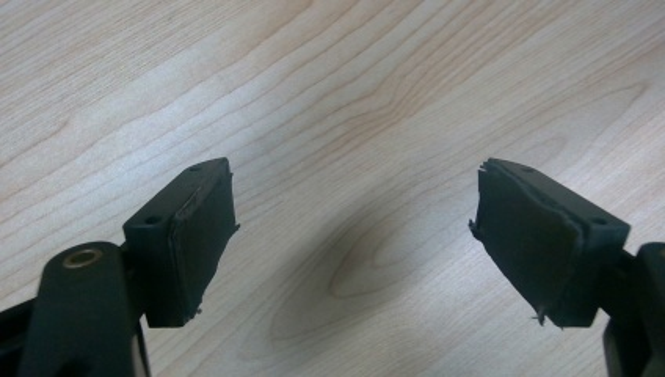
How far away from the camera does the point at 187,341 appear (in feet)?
0.46

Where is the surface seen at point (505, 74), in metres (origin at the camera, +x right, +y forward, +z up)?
(0.081, 0.159, 0.053)

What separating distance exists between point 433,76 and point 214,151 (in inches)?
4.19

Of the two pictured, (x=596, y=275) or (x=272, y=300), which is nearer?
(x=596, y=275)

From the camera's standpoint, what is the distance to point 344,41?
16.1 cm

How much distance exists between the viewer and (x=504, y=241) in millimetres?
93

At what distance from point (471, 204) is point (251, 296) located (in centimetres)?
10.3

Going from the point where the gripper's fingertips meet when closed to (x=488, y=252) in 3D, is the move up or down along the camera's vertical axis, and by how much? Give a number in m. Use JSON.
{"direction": "down", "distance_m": 0.024}

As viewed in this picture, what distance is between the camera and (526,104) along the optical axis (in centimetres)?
15.7

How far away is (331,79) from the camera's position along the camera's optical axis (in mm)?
158

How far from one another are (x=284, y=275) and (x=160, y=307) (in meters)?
0.07

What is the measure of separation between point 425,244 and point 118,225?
0.439 ft

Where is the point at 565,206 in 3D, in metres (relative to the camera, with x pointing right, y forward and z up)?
(0.051, 0.073, -0.004)

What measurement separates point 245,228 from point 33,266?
92mm

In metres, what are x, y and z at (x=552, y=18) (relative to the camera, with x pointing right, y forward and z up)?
(0.106, 0.163, 0.082)

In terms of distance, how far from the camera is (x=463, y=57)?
16.0cm

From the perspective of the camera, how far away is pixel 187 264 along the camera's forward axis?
0.248ft

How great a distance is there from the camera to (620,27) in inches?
6.40

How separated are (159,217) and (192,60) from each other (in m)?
0.11

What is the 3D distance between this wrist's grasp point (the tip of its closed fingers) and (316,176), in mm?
45

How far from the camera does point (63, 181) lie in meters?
0.15

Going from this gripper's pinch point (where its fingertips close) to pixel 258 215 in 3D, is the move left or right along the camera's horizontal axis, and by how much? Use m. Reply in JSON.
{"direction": "left", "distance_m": 0.037}

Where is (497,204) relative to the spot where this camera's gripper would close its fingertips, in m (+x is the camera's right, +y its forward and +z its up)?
(0.042, -0.012, -0.009)

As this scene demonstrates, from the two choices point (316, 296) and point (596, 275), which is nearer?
point (596, 275)

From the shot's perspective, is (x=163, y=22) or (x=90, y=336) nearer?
(x=90, y=336)
